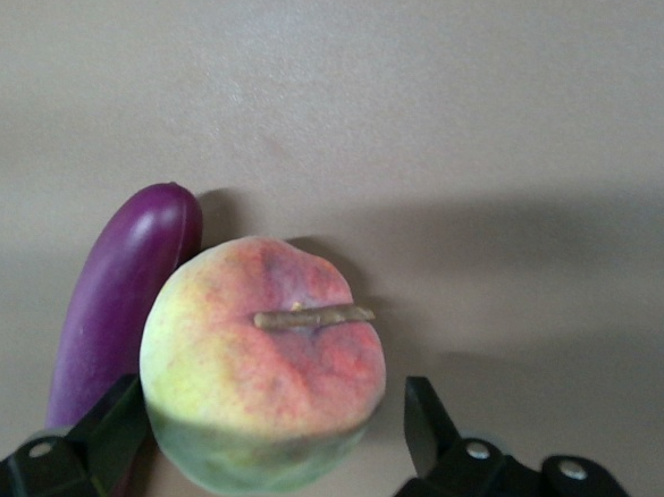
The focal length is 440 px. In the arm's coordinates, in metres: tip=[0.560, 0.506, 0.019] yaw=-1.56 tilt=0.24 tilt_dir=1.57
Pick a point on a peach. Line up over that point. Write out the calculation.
Peach: at (257, 411)
Where the gripper would land: (280, 386)
Gap right in the image ≈ 0.007 m, after correcting for the viewing angle (in raw pixels, the point is left of the landing spot)
Gap up in the image ≈ 0.015 m, after correcting for the viewing angle (in raw pixels, the point is below the landing spot)
Image right, in the arm's axes = (cos(yaw), sin(yaw)) = (cos(-1.56), sin(-1.56)) = (0.011, -1.000)
Image up, in the arm's axes = (-sin(yaw), cos(yaw)) = (1.000, 0.011)
Move = gap right × image right + gap up × image up = 0.007 × (0.011, -1.000) + 0.015 × (1.000, 0.011) = (0.015, -0.007) m
Target = tip + move = (0.560, 0.506) + (0.015, -0.007) = (0.575, 0.499) m
Length of the move = √(0.015² + (-0.007)²) = 0.017 m
Lined up already (within 0.02 m)? 0.017 < 0.02, so yes
